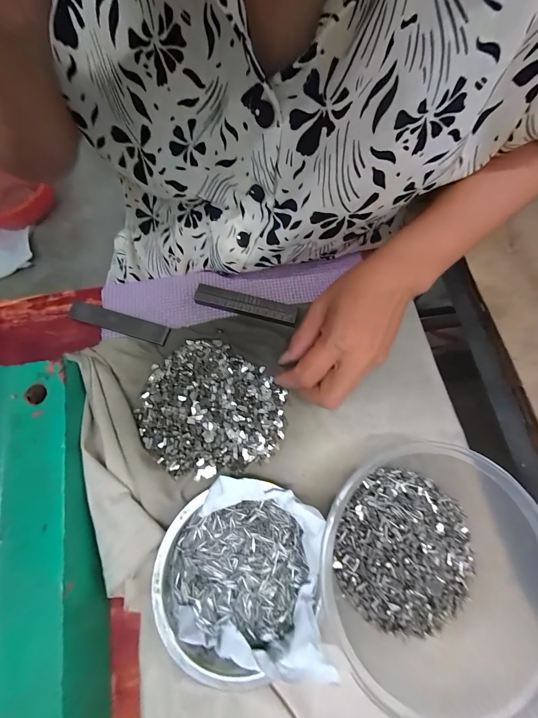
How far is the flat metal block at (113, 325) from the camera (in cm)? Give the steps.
Endpoints: (71, 308), (167, 338)
Actual span ≈ 9.6 cm
Span in the image = √((167 - 71)² + (338 - 308)²) = 101 px
Focal length ≈ 290 px
Depth = focal length × actual span / span in the image = 290 × 9.6 / 101 = 27.6 cm
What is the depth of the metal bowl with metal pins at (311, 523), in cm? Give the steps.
Endpoints: (244, 477), (244, 687)
Actual span ≈ 15.1 cm
Span in the image = 687 - 477 = 210 px
Depth = focal length × actual span / span in the image = 290 × 15.1 / 210 = 20.9 cm
